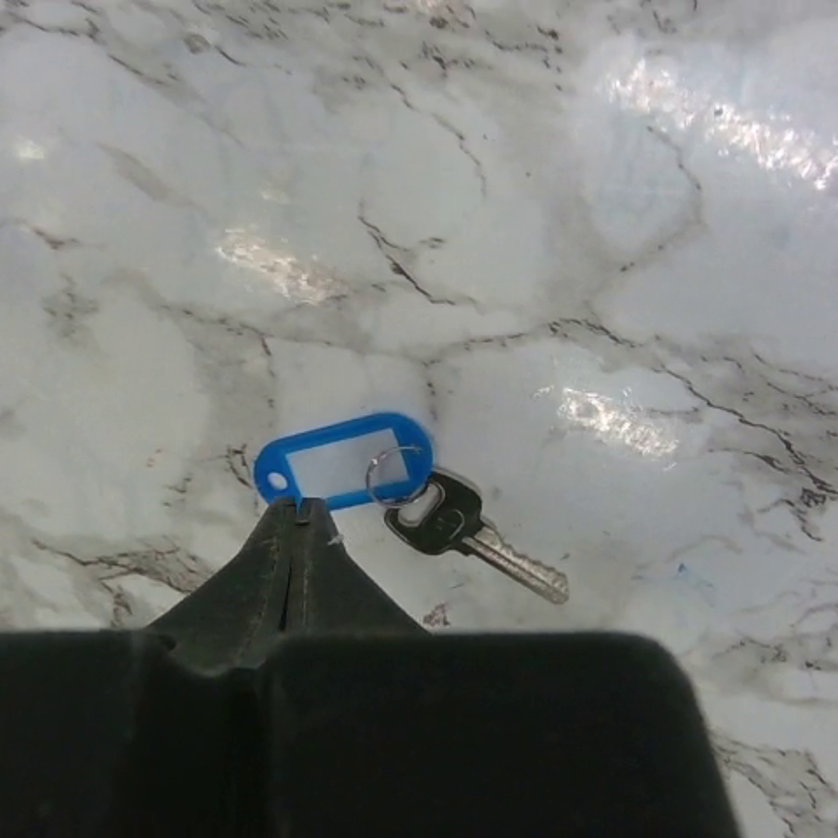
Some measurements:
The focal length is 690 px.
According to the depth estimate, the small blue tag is 183 millimeters from the camera.
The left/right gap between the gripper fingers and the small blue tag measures 3 millimeters left.
